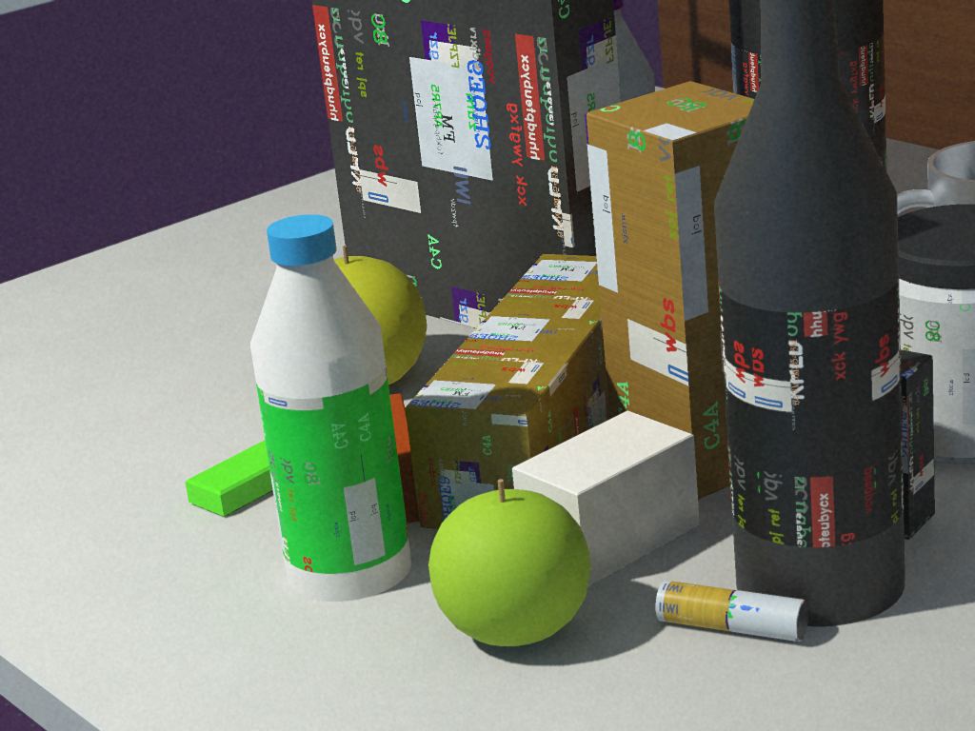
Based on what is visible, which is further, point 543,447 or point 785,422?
point 543,447

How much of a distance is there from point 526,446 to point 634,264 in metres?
0.10

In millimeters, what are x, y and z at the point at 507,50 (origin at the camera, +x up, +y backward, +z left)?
(174, -1156, -11)

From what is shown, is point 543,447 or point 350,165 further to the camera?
point 350,165

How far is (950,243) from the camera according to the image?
1.02 metres

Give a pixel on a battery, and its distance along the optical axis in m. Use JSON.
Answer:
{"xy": [732, 610], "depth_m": 0.908}

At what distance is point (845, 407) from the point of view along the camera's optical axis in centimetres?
87.3

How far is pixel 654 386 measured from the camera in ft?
3.39

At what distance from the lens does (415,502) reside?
103.6cm

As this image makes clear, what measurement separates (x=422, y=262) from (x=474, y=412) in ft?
0.95

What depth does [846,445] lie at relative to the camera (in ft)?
2.89

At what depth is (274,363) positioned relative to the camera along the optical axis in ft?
3.06

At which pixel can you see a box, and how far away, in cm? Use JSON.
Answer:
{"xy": [511, 387], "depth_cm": 101.5}

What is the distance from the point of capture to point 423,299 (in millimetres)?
1284

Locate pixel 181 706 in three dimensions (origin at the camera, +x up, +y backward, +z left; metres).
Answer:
(-0.149, -0.907, 0.133)

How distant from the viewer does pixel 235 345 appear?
1.27 m

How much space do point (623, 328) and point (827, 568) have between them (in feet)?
0.62

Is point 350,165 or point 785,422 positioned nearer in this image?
point 785,422

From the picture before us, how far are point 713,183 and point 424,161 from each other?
298 mm
